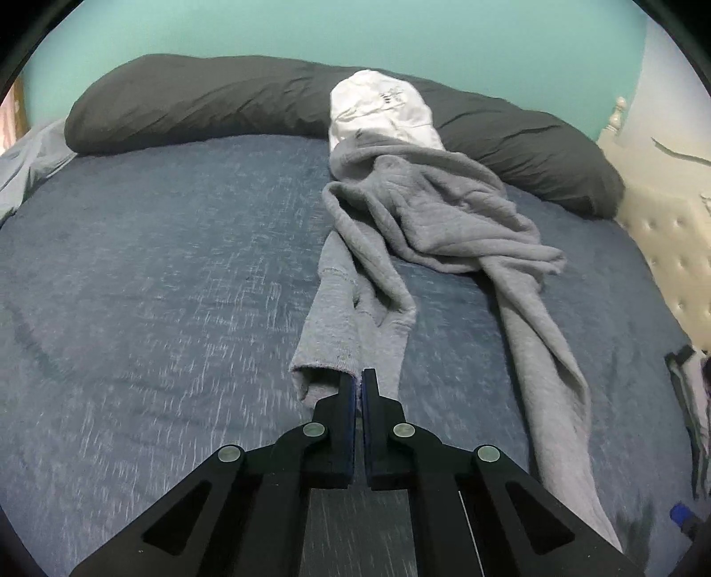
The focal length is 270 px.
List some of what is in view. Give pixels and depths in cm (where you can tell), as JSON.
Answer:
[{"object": "long dark pillow", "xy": [200, 97], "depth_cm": 37.7}, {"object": "grey garment", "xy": [426, 208], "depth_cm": 31.6}, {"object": "blue bedspread", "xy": [155, 289], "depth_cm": 21.5}, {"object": "cream tufted headboard", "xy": [667, 248]}, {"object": "white garment", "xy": [381, 111], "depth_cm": 45.1}]

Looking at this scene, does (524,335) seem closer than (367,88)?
Yes

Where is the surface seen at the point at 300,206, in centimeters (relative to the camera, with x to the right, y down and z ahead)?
(-7.4, -12.6, 34.1)

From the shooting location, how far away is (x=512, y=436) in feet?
0.63

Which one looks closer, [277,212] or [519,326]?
[519,326]

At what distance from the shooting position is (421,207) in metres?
0.32

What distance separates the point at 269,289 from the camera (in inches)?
9.60

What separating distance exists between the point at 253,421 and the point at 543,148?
2.737 ft

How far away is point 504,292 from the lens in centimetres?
26.6

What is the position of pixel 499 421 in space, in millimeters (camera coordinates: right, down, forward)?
(125, 105, 200)

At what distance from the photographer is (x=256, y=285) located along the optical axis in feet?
0.80

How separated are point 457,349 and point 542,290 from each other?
0.709 feet

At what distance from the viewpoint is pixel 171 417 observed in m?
0.15

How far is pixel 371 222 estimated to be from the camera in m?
0.30

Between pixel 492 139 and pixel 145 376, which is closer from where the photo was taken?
pixel 145 376

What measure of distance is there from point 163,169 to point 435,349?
0.53 m

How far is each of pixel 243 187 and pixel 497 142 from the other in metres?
0.57

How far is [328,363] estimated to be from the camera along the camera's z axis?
0.13 m
